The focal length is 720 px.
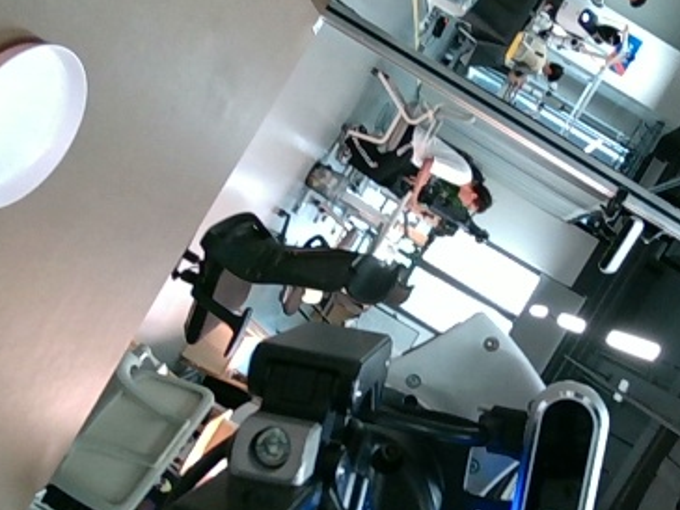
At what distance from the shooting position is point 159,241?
4.430ft

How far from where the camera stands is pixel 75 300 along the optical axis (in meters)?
1.159

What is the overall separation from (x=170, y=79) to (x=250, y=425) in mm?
970

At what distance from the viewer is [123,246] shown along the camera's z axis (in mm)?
1224

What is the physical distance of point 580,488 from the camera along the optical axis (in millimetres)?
188

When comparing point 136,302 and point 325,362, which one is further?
point 136,302

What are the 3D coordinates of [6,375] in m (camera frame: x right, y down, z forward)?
(-0.480, 0.175, 1.081)

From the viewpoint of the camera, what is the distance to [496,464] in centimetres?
20.9

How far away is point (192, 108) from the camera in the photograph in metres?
1.183

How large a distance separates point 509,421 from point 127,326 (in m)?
1.323

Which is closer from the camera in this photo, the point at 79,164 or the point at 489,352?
the point at 489,352

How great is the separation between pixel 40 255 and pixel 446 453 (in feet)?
2.910

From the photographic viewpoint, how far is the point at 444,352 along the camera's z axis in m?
0.266

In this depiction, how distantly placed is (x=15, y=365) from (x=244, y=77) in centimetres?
60.8

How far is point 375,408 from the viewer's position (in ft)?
0.624

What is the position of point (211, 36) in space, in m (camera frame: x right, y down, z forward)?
(-0.184, -0.318, 1.100)

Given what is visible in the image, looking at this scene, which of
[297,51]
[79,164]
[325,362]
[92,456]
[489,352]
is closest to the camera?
[325,362]

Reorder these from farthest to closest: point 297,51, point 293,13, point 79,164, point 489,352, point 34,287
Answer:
point 297,51
point 293,13
point 34,287
point 79,164
point 489,352

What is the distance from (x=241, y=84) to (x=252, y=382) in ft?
3.960

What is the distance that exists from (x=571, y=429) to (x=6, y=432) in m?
1.181

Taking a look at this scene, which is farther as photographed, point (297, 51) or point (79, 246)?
point (297, 51)

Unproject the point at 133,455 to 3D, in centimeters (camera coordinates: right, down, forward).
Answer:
(-53.2, 52.0, 189.3)

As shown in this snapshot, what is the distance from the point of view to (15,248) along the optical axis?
922 millimetres
